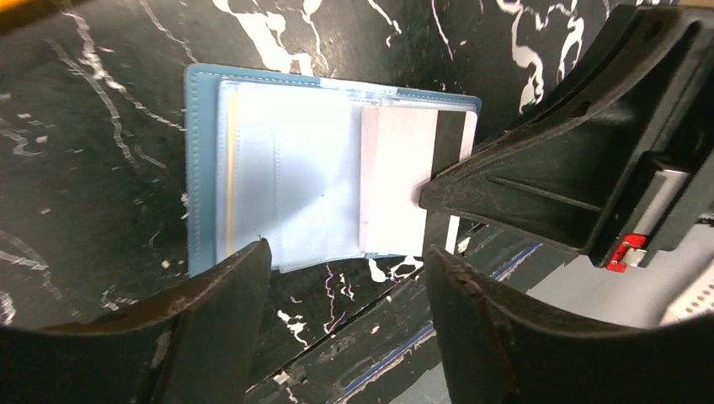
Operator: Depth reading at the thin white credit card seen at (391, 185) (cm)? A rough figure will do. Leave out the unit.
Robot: 19
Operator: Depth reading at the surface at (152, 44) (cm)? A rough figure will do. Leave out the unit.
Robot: 14
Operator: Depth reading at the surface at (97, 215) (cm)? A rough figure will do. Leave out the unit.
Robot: 15
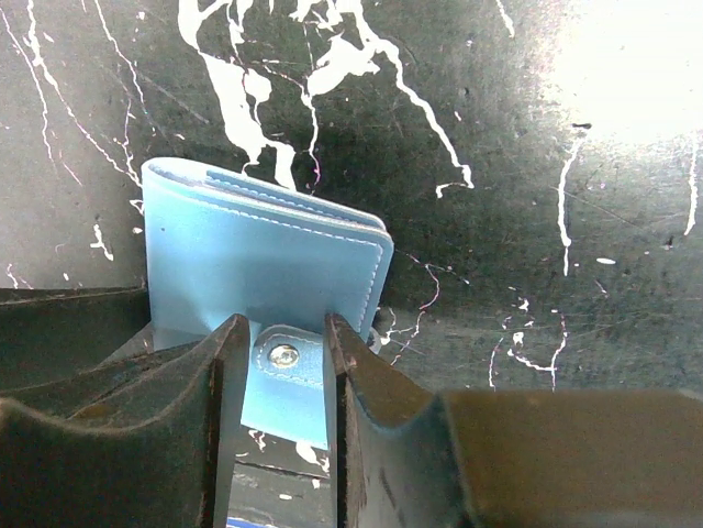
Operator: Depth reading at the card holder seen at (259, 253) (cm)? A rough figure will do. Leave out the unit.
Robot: 14
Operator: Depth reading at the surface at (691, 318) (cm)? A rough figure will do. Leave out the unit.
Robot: 14
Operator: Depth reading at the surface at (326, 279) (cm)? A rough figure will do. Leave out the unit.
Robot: 14
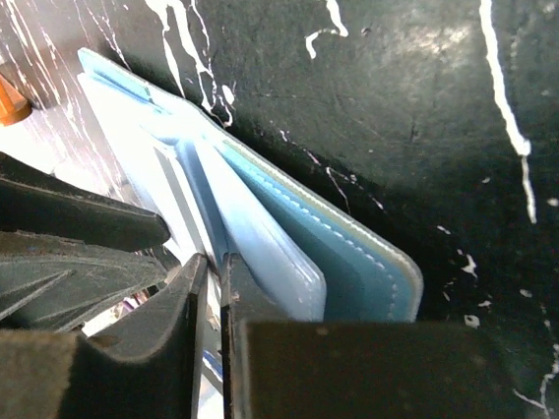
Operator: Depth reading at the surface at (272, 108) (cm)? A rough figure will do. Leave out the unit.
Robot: 9
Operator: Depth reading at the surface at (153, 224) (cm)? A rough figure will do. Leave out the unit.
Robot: 19
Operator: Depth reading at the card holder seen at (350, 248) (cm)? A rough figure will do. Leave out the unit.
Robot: 9
